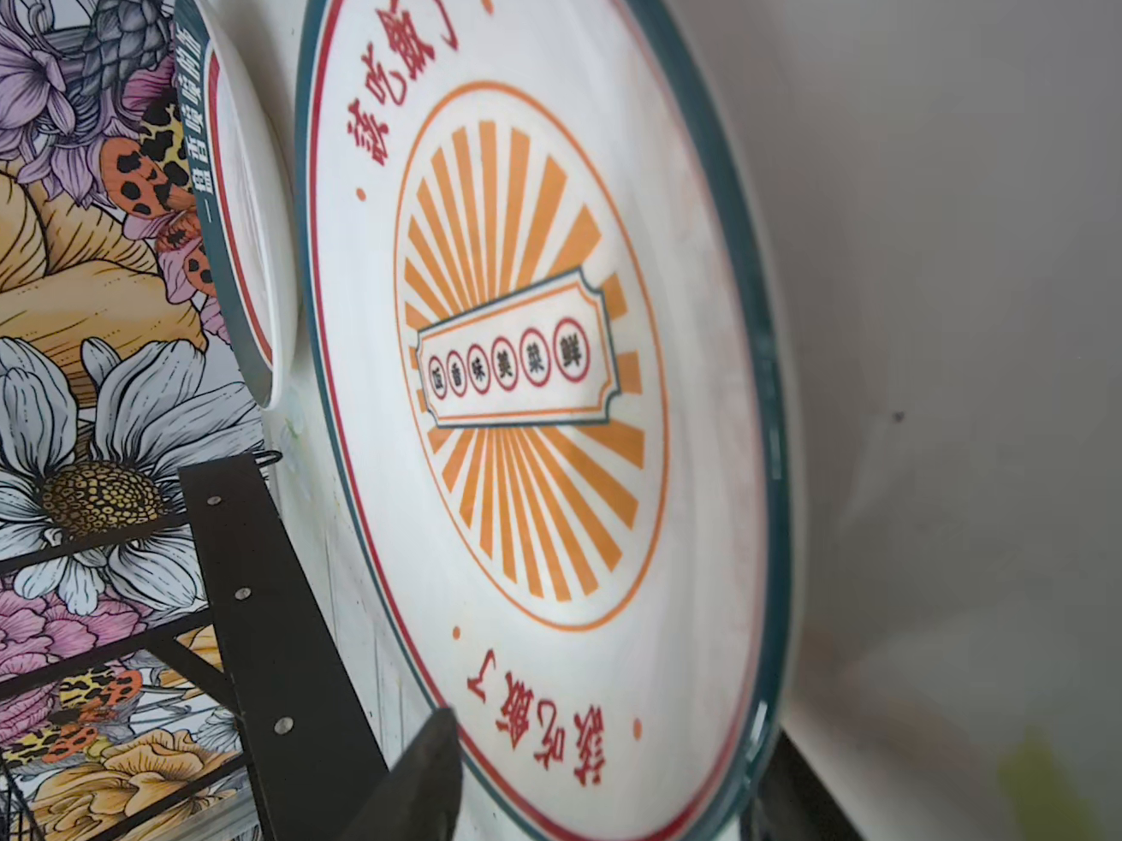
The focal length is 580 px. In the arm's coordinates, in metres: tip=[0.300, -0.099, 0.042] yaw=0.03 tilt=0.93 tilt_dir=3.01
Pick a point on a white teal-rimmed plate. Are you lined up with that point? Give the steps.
White teal-rimmed plate: at (216, 128)
Going straight down, the gripper lands at: (676, 680)
Offset right in the image ≈ -0.384 m
Offset up in the image ≈ 0.115 m
Image right, in the arm's axes = (cos(yaw), sin(yaw)) = (cos(0.03), sin(0.03)) = (1.000, 0.030)
Image up, in the arm's axes = (-sin(yaw), cos(yaw)) = (-0.030, 1.000)
Move = offset right × image right + offset up × image up = -0.384 × (1.000, 0.030) + 0.115 × (-0.030, 1.000) = (-0.387, 0.103) m
Goal = tip + move = (0.300, -0.099) + (-0.387, 0.103) = (-0.087, 0.004) m
Distance to move = √((-0.387)² + 0.103²) = 0.400 m
Lined up (within 0.02 m)? 0.400 ≥ 0.02, so no
